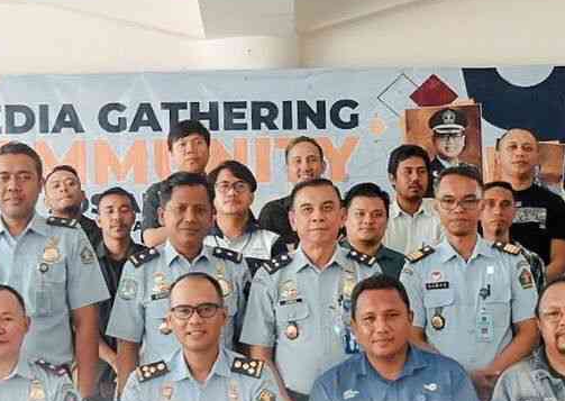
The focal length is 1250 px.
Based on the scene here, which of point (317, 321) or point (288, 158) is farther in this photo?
point (288, 158)

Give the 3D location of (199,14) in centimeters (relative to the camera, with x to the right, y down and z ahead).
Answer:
(-35, -78, 536)

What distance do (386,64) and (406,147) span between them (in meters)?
1.48

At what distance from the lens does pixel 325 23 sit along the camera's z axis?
18.5 feet

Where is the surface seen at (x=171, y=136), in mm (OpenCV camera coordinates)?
(-355, -203, 4014)

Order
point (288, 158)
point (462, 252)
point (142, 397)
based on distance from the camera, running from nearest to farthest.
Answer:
point (142, 397) < point (462, 252) < point (288, 158)

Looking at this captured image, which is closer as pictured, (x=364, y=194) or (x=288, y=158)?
(x=364, y=194)

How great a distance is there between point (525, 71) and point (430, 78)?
1.29 feet

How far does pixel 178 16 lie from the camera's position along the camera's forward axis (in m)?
5.61

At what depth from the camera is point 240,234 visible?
3.71 meters

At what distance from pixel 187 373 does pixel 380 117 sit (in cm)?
260

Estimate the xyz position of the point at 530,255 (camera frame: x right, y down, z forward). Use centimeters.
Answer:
(74, 17, 377)

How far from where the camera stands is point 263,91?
5476 millimetres

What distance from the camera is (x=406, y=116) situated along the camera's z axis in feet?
17.9

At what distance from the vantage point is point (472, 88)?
213 inches

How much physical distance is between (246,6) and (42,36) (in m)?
1.04

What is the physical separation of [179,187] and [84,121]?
202 cm

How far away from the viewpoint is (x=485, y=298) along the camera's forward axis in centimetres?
357

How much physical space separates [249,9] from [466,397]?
249cm

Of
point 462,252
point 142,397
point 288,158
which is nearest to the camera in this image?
point 142,397

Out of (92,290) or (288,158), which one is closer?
(92,290)

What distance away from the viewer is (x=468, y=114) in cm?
540

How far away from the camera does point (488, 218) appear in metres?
3.96
